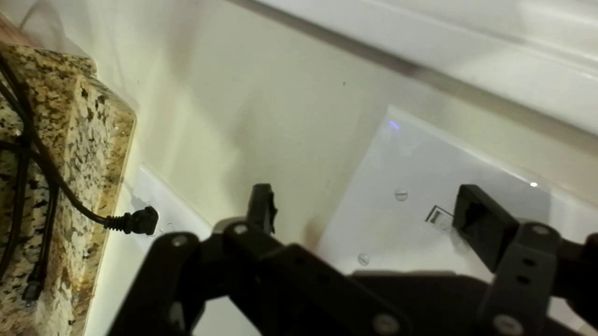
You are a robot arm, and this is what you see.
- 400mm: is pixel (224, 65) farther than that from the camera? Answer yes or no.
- No.
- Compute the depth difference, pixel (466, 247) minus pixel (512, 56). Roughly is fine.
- 23mm.
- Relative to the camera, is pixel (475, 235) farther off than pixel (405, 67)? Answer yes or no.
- No.
